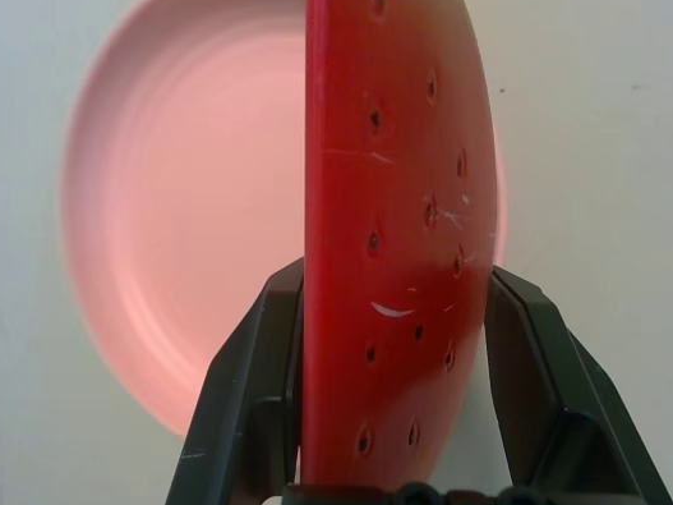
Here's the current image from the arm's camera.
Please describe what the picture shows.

A dark two-fingered gripper is positioned around a red toy watermelon wedge with dark seed marks, above a round pink plate on a pale surface.

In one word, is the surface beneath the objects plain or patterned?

Plain

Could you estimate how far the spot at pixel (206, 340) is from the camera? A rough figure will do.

229 millimetres

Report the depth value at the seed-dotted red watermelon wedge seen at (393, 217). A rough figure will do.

81 millimetres

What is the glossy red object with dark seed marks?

A toy watermelon wedge

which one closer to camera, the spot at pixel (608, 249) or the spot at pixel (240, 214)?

the spot at pixel (608, 249)

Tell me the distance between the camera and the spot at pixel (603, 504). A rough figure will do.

60 millimetres

